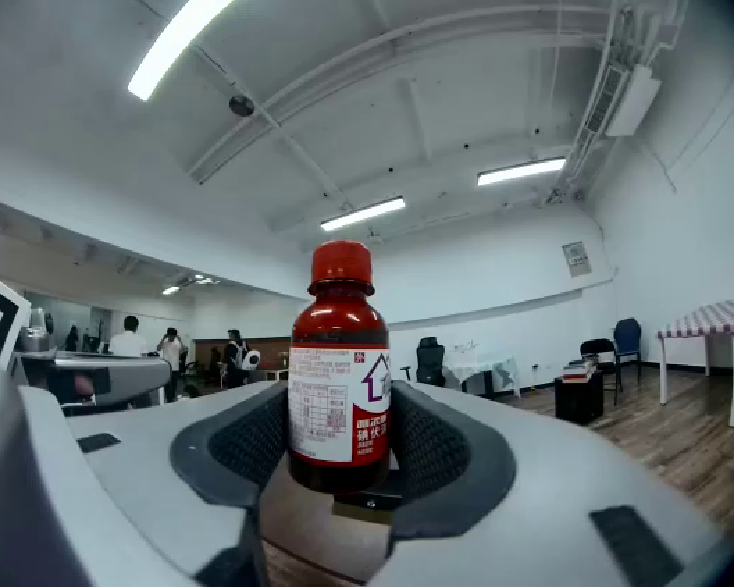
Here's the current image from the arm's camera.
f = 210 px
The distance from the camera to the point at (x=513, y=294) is 3.44 m.
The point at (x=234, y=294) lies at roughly 5.92 m from the camera.
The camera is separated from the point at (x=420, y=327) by 4.00 m.
